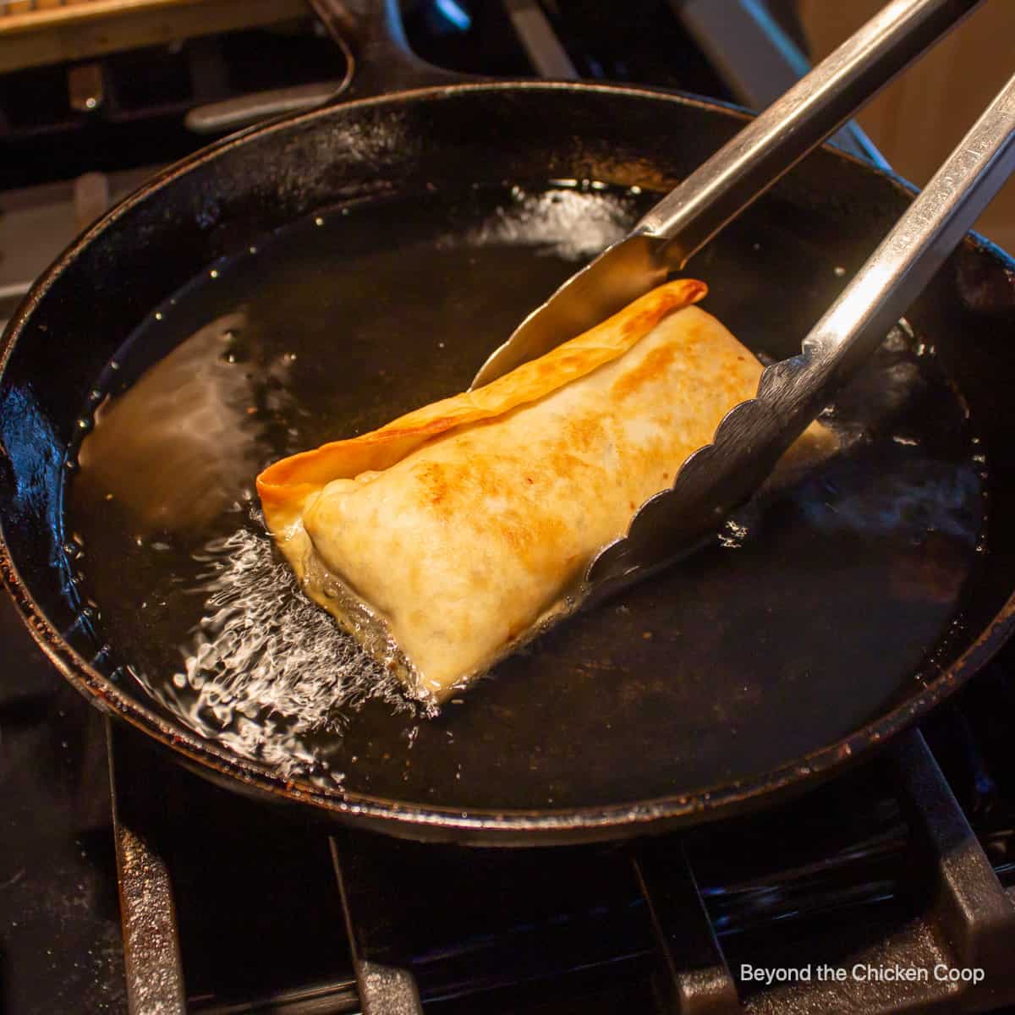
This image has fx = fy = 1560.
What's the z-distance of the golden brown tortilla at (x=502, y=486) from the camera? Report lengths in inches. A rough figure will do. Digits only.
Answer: 15
